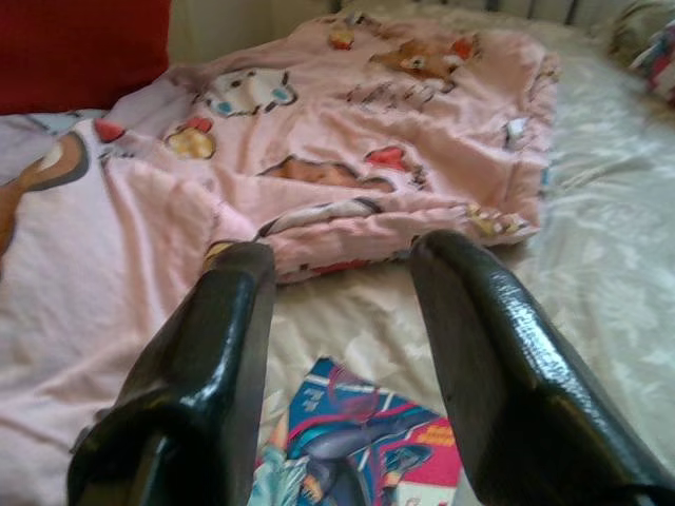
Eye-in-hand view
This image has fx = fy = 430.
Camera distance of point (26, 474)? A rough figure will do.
roughly 28 centimeters
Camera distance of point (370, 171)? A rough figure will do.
roughly 59 centimeters
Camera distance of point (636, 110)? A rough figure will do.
roughly 81 centimeters
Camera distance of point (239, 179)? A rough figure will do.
roughly 52 centimeters
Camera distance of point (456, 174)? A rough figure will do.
roughly 59 centimeters
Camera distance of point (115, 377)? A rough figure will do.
roughly 33 centimeters
